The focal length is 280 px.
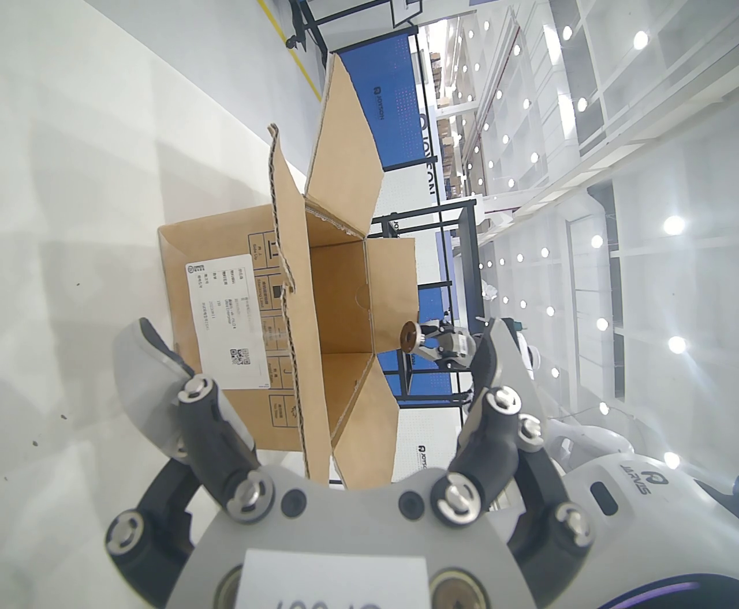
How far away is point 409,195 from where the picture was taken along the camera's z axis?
315.3 cm

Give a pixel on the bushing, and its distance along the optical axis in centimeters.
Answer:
(412, 335), 46.6 centimeters

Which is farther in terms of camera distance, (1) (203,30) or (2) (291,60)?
(2) (291,60)

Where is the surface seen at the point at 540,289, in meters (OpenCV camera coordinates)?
(3.587, -0.390, 5.182)

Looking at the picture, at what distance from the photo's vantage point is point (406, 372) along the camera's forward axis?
4.151 feet

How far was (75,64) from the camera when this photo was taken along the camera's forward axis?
20.0cm

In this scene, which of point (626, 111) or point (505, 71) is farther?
point (505, 71)

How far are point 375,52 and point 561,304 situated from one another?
4.79m

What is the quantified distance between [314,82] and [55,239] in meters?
3.48

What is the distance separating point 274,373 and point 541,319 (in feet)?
20.38

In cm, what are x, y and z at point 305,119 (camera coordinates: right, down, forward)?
(-43.5, -172.8, 245.3)

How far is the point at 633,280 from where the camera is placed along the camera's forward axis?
359.2 centimetres

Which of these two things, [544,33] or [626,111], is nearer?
[626,111]

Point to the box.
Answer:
(347, 289)

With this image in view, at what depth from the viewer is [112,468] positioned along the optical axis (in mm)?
212

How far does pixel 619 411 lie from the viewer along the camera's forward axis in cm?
389.8

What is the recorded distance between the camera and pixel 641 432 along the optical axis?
3594 millimetres

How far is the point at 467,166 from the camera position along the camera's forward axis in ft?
16.68

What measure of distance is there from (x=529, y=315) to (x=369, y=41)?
5.36 meters
